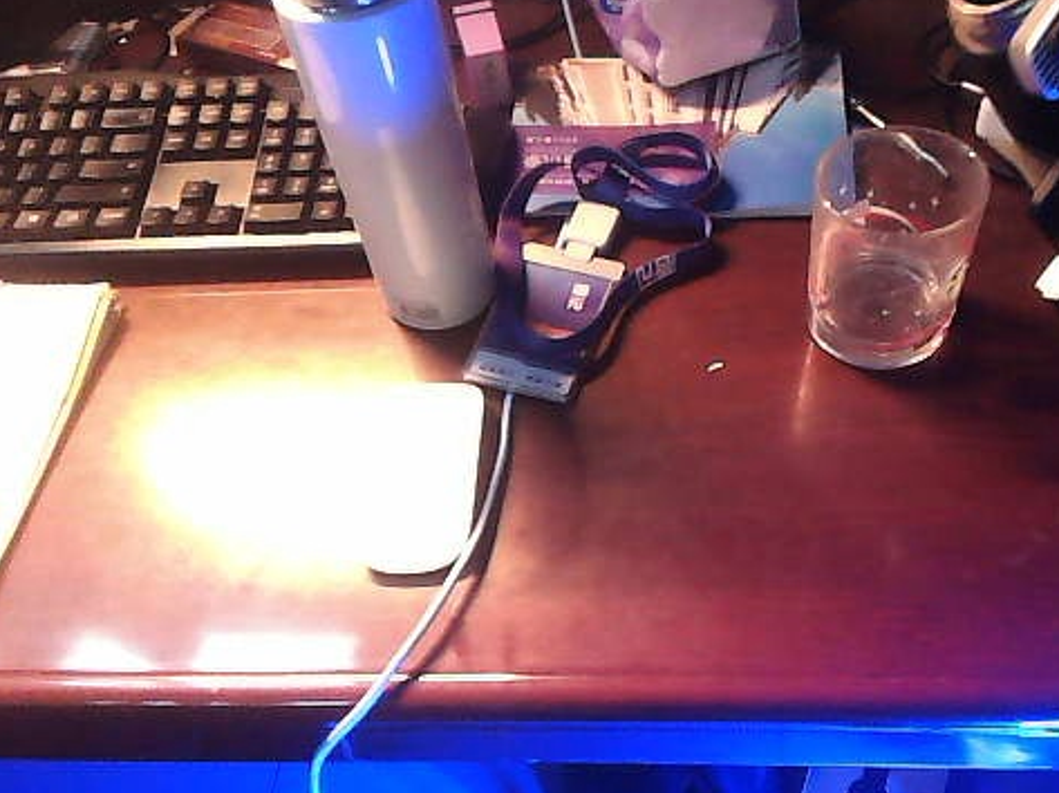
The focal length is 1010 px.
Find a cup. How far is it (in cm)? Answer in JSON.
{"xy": [903, 191], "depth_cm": 48.4}
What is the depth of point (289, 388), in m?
0.525
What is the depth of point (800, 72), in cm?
63.0
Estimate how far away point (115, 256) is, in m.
0.566
